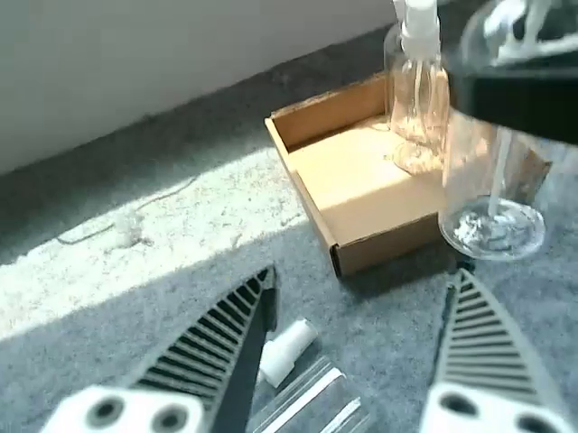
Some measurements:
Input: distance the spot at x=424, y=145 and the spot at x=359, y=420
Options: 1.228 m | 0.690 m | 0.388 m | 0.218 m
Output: 0.218 m
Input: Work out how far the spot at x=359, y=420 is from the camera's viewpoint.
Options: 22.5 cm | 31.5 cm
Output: 22.5 cm
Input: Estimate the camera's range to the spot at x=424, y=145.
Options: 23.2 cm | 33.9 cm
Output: 33.9 cm
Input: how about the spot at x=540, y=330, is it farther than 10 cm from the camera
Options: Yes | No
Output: Yes
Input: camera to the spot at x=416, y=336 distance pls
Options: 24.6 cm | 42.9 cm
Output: 24.6 cm
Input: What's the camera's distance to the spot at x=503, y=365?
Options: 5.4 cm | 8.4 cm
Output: 8.4 cm
